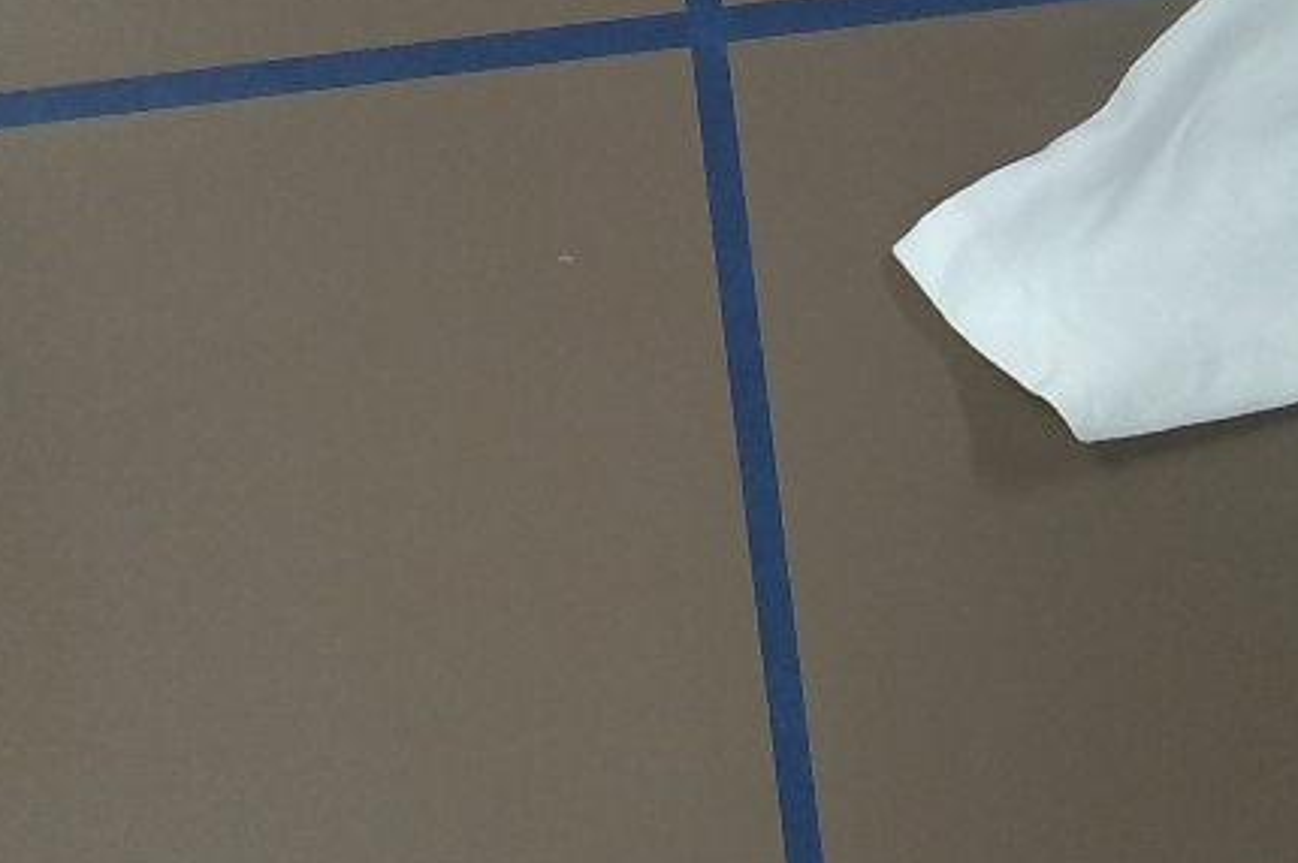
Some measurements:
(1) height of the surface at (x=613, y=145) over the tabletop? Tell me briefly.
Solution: Its height is 0.0 cm.
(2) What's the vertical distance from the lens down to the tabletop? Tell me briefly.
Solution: The camera is at 38.4 cm.
